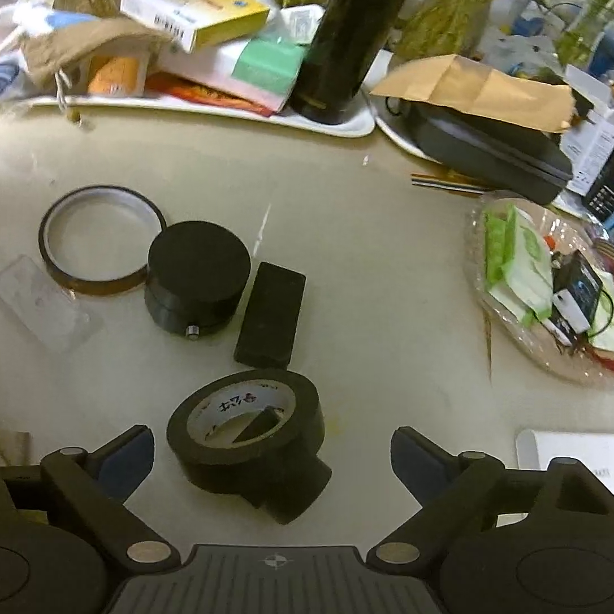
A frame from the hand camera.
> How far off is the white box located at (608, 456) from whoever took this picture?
26.9 cm
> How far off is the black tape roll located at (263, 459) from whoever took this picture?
16.8 cm
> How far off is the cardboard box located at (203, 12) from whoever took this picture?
29.4 cm
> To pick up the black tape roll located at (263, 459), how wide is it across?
7.5 cm
